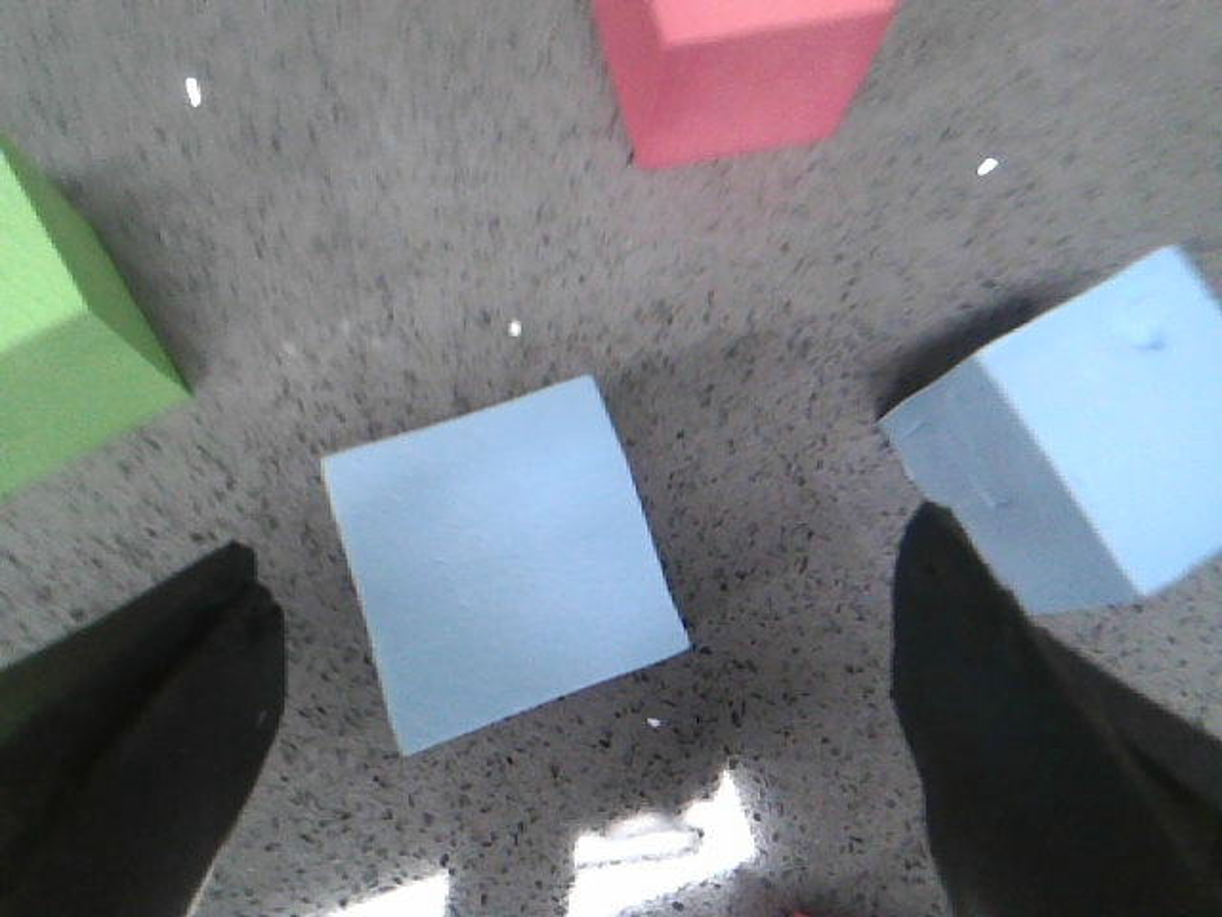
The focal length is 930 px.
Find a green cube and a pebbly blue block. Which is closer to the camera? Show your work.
Green cube: at (86, 373), depth ≈ 20.8 cm
Pebbly blue block: at (499, 545), depth ≈ 18.4 cm
Depths: 18.4 < 20.8
Closer: pebbly blue block
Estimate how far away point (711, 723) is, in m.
0.236
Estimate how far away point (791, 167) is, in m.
0.282
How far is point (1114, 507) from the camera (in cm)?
19.5
